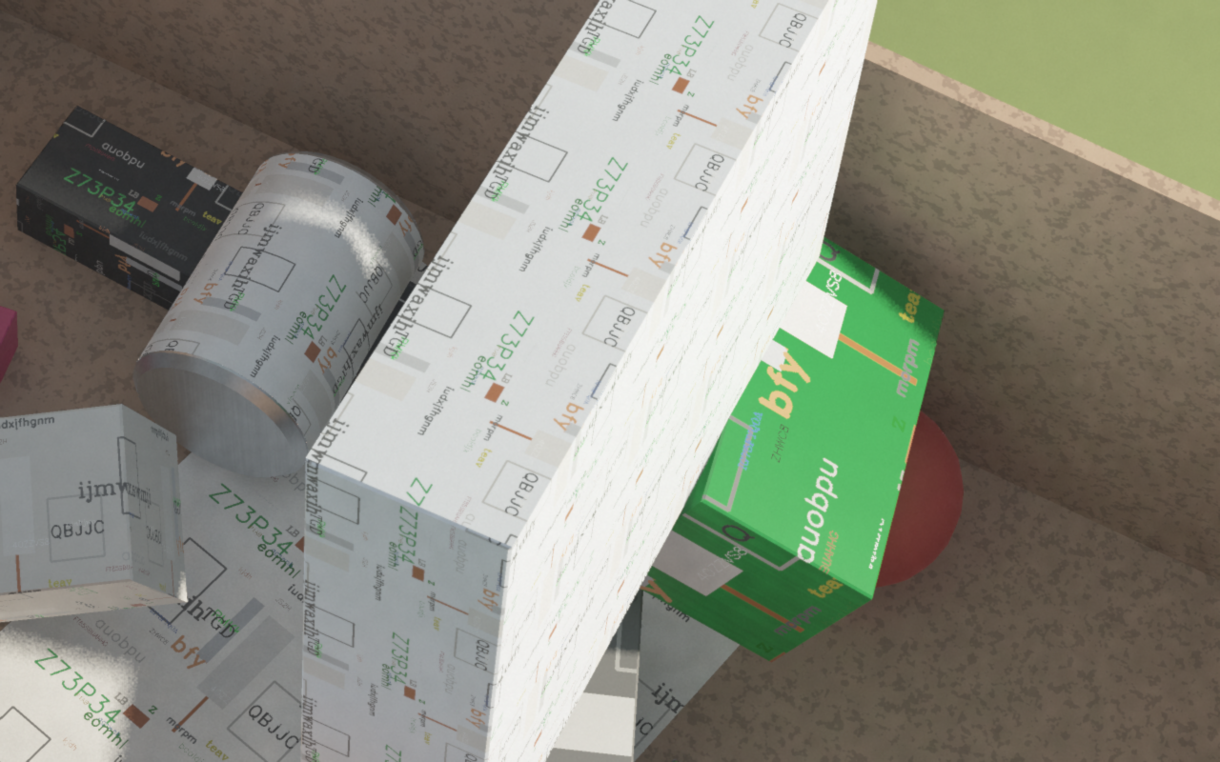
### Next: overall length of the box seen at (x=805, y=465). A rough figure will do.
0.14 metres or so.

